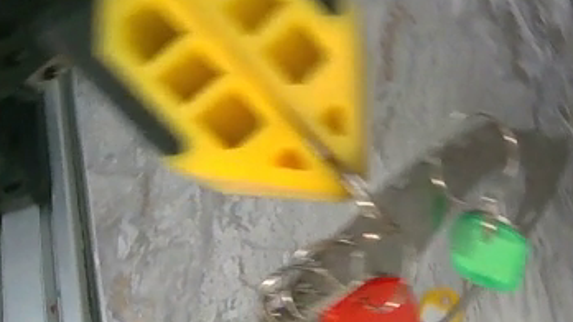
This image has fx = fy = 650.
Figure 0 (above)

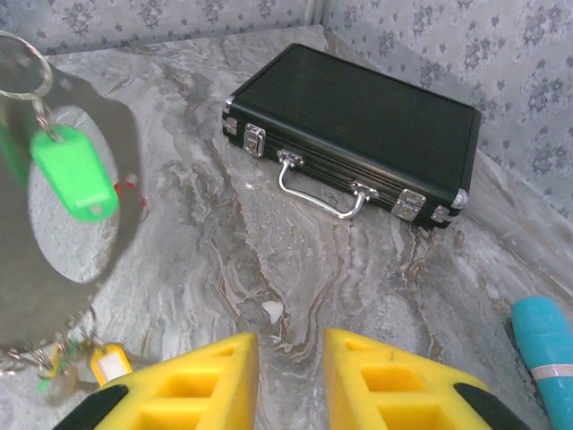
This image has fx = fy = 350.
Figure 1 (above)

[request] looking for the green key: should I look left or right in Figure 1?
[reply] left
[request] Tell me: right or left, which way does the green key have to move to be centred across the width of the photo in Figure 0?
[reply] left
